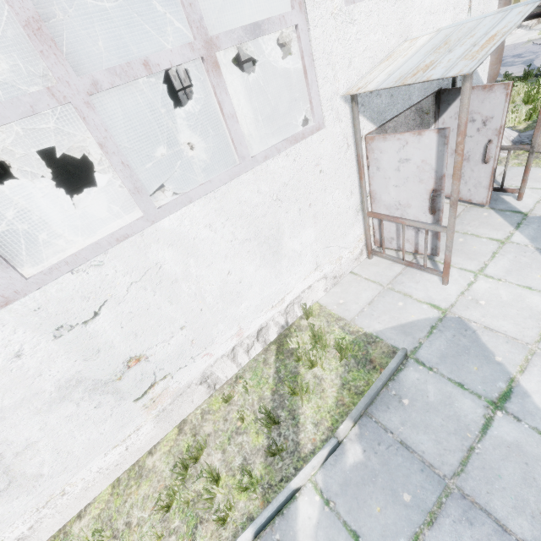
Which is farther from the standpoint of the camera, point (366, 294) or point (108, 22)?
point (108, 22)

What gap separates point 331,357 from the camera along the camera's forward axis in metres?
4.07

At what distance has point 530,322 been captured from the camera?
3592 mm

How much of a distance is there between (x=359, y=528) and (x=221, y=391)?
234cm

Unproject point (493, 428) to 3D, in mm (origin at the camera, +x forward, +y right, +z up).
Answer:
(2871, 2364, -1673)

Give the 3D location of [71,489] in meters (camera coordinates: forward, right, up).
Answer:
(3.31, -2.44, -2.68)

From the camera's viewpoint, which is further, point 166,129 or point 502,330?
point 166,129

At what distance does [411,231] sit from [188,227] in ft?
12.9

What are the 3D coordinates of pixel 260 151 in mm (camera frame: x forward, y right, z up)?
(3436, -123, 1508)

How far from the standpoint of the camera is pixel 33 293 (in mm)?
2438

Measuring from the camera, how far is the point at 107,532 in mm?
3086

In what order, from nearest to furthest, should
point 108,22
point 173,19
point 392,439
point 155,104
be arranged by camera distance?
point 392,439 → point 108,22 → point 173,19 → point 155,104

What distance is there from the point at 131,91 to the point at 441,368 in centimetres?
2126

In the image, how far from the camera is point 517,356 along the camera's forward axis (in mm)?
3328

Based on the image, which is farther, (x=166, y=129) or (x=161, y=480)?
(x=166, y=129)

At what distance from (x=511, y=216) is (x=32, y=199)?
1515 cm

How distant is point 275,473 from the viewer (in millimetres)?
3145

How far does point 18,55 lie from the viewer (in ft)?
37.8

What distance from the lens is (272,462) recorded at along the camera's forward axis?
3.24 metres

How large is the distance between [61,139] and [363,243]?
61.5 ft

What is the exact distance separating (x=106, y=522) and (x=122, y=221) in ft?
37.7

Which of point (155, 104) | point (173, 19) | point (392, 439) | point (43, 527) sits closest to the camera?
point (392, 439)

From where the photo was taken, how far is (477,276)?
4395 millimetres
